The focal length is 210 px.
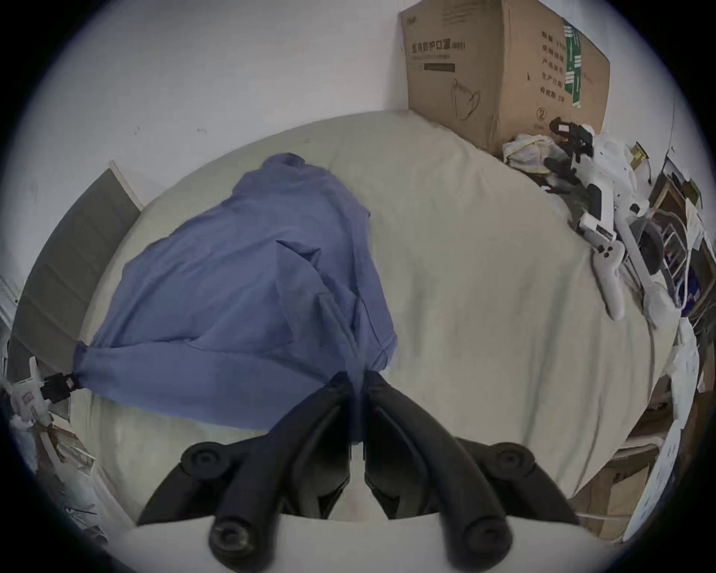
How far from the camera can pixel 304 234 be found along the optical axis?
25.3 cm

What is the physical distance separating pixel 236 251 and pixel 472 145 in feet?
1.882

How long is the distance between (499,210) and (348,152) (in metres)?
0.347

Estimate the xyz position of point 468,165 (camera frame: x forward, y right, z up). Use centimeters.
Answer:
(34.4, 22.4, 24.6)

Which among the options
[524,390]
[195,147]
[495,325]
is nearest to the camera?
[524,390]

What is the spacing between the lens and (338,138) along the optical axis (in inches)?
19.65

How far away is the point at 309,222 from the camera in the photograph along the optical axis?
267 millimetres

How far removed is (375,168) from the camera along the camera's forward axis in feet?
1.180

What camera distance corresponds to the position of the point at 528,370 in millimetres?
145

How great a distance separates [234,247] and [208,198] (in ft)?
1.062

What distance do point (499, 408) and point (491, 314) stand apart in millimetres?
91

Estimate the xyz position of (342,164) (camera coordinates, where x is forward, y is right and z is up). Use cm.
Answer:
(38.7, -3.0, 25.1)

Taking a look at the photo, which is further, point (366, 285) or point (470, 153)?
point (470, 153)

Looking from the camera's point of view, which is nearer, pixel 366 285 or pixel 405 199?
pixel 366 285

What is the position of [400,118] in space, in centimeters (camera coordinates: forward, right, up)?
(58.6, 15.1, 59.8)

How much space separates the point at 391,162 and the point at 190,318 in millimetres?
427

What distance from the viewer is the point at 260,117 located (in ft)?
2.115

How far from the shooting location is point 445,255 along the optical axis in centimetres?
22.7

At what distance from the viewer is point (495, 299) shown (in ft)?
0.624

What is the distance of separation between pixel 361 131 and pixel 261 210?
429 millimetres

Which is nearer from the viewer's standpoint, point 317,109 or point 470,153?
point 470,153

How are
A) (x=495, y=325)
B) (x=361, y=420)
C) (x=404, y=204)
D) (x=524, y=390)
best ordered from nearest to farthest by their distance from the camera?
1. (x=361, y=420)
2. (x=524, y=390)
3. (x=495, y=325)
4. (x=404, y=204)

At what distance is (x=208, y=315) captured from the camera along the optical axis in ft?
0.693
